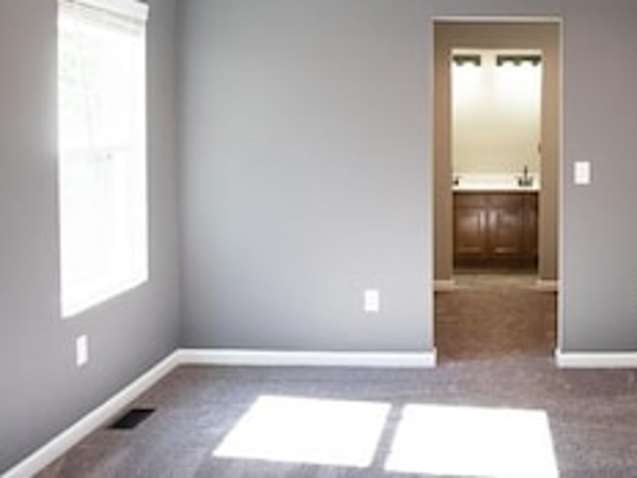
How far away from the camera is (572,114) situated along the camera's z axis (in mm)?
4226

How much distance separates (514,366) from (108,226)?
239 centimetres

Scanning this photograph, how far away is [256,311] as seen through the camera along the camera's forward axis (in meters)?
4.88

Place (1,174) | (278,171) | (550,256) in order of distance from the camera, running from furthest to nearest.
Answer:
(550,256), (278,171), (1,174)

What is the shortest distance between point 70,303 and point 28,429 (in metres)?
0.57

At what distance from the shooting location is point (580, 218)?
4.30m

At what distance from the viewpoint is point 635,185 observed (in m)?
4.22

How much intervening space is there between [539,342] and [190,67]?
282cm

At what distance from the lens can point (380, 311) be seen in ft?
15.3

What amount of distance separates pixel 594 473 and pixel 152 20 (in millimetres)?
3310

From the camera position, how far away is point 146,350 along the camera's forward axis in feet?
15.2

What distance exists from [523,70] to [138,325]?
4766 millimetres

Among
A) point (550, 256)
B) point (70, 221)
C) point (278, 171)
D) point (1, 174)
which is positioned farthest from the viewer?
point (550, 256)

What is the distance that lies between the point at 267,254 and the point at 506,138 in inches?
148

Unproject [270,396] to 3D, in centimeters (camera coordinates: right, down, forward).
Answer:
(-20, 82, 432)

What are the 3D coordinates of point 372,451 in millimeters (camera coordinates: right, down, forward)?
(277, 929, 3513)

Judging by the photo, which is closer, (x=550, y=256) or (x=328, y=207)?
(x=328, y=207)

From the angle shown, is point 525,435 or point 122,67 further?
point 122,67

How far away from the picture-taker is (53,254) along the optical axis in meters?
3.68

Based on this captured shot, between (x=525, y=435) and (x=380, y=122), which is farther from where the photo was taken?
(x=380, y=122)

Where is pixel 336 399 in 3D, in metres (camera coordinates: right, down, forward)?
(0.14, 0.83, 4.20)

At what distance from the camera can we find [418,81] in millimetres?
4425

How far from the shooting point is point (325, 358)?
4777 millimetres
